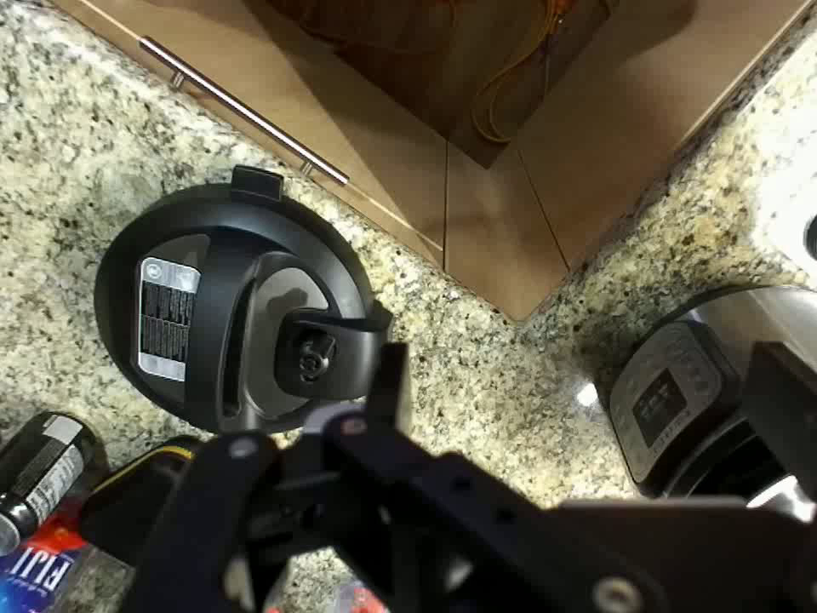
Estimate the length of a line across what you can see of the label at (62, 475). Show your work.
Physical size ≈ 6.5 cm
Edges: (34, 510), (80, 454)
Size in the image = √((80 - 34)² + (510 - 454)²) = 72 px
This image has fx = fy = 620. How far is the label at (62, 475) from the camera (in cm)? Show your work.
Depth = focal length · physical size / size in the image = 620 · 6.5 / 72 = 56.0 cm
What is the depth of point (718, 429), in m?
0.394
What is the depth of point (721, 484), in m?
0.400
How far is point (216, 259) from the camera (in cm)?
44.8
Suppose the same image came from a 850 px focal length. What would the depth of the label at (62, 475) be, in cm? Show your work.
Depth = focal length · physical size / size in the image = 850 · 6.5 / 72 = 76.7 cm
